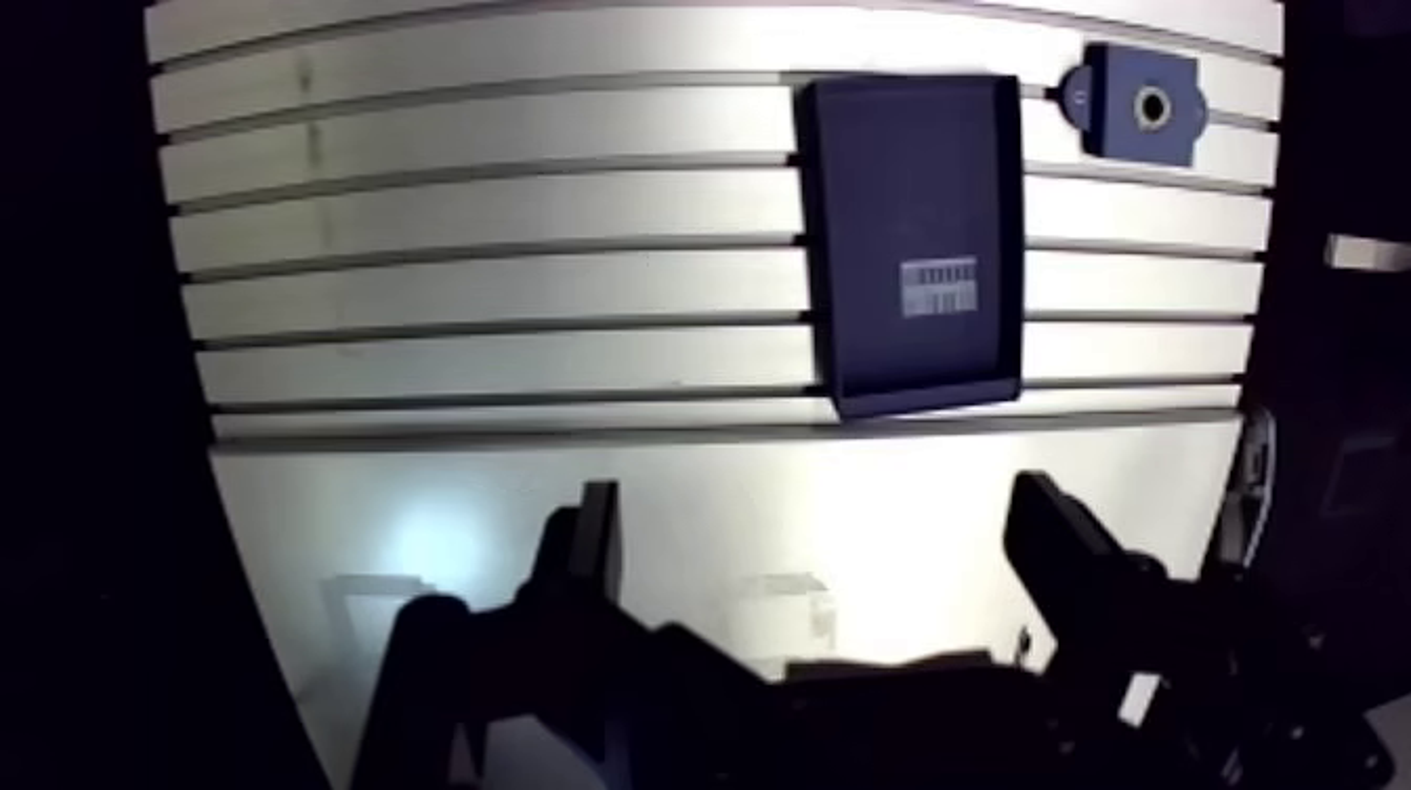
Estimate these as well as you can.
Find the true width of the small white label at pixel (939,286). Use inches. About 1.4in
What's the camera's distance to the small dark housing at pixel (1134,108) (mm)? About 424mm
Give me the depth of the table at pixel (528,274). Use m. About 0.491m
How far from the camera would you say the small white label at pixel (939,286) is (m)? About 0.490m
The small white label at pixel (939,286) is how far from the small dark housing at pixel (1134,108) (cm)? About 17.9cm
